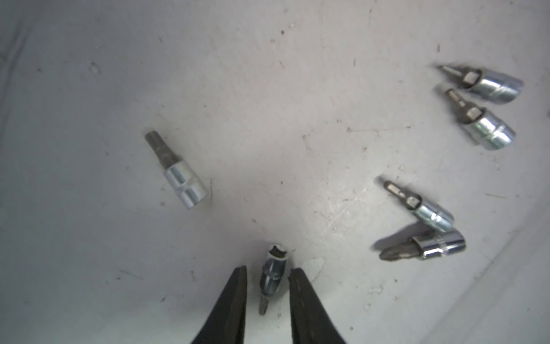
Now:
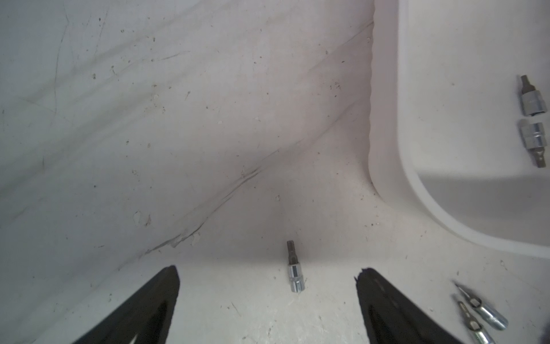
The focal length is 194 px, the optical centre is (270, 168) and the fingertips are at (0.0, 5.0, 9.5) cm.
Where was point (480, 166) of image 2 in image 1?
out of view
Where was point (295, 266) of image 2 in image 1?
[176, 168]
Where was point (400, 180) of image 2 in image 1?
out of view
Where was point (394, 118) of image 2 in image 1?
out of view
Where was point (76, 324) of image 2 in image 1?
out of view
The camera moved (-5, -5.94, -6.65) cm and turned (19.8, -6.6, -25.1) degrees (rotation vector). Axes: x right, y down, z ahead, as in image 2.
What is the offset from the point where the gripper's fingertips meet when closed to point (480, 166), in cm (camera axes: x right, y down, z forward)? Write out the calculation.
In image 1: out of view, so can't triangulate
Estimated depth: about 15.8 cm
Right of the camera = (x - centre x) * depth / focal length = (480 - 270) * 15.8 / 194 = 17.1 cm
Down from the camera = (y - centre y) * depth / focal length = (166 - 168) * 15.8 / 194 = -0.2 cm
Offset = (right, down, depth) - fingertips = (17.1, -0.2, 15.8) - (0.0, 5.0, 9.5) = (17.1, -5.2, 6.3) cm
Would the fingertips close on that exact spot? no
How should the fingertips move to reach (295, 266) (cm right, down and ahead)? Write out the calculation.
In image 1: (176, 168)
Lens distortion: small
Without the rotation = (176, 168) rotated by (-19.8, 6.6, 25.1) degrees = (194, 198)
Shift in x = 194 - 295 = -101 px
Pixels from centre = 194 - 270 = -76 px
Depth = (focal length * move right - pixels from centre * move ahead) / shift = (194 * (-5) - (-76) * (-6.65)) / (-101) = (-970 - 505.4) / (-101) = -1475.4 / (-101) = 14.6 cm
Right of the camera: about 1.9 cm
Down from the camera: about 7.0 cm
Offset = (right, down, depth) - fingertips = (1.9, 7.0, 14.6) - (0.0, 5.0, 9.5) = (1.9, 2.0, 5.1) cm
Would the fingertips close on that exact spot? no
